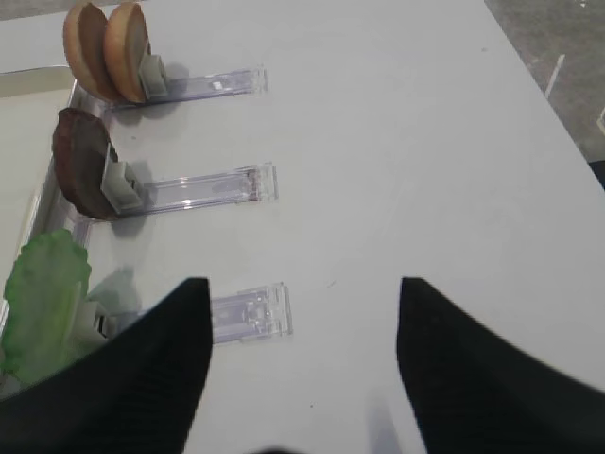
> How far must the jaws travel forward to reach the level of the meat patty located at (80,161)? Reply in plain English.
Only counting the approach direction, the meat patty located at (80,161) is forward of the fingertip plane by 235 millimetres.
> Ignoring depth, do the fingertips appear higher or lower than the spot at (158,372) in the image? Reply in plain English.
The fingertips are higher in the image.
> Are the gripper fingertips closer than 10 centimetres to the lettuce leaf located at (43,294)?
nope
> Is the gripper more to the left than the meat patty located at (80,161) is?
nope
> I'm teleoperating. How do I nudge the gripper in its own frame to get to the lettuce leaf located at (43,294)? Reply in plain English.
In the end effector's own frame, reaching the lettuce leaf located at (43,294) takes a move of 156 millimetres left, 80 millimetres down and 137 millimetres forward.
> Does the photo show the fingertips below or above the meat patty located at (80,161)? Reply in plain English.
The fingertips appear below the meat patty located at (80,161) in the photo.
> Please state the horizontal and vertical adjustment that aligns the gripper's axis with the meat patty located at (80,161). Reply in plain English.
To center the meat patty located at (80,161) on the tool axis, the gripper moves 167 millimetres left and 25 millimetres down.
